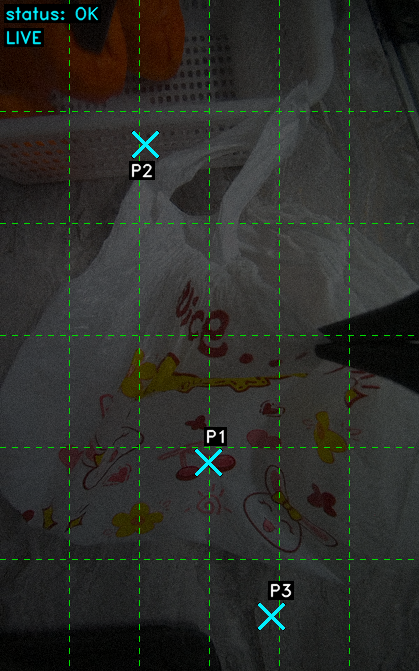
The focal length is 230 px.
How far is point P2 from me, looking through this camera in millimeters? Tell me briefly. Along the camera's viewing axis, point P2 is 229 millimeters out.
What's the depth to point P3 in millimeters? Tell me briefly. Point P3 lies at roughly 261 millimeters from the camera.
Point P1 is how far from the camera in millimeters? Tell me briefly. From the viewpoint of this photo, point P1 is 250 millimeters away.
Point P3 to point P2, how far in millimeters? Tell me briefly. A string stretched from point P3 to point P2 would measure 517 millimeters.
